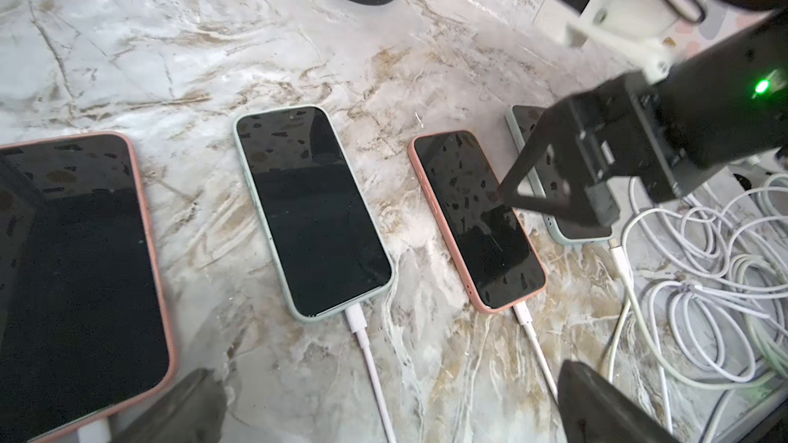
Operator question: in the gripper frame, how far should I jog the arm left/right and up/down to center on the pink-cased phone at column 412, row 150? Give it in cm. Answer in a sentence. Aligning the claw with the pink-cased phone at column 412, row 150 in gripper coordinates takes 1.9 centimeters to the right and 2.2 centimeters down.
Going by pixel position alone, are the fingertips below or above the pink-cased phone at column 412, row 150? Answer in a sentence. In the photo, the fingertips are below the pink-cased phone at column 412, row 150.
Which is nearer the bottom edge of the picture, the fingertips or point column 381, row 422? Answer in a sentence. Point column 381, row 422 is closer to the bottom edge than the fingertips.
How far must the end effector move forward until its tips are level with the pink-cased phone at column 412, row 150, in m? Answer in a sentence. The along-axis distance from the fingertips to the pink-cased phone at column 412, row 150 works out to 0.216 meters.
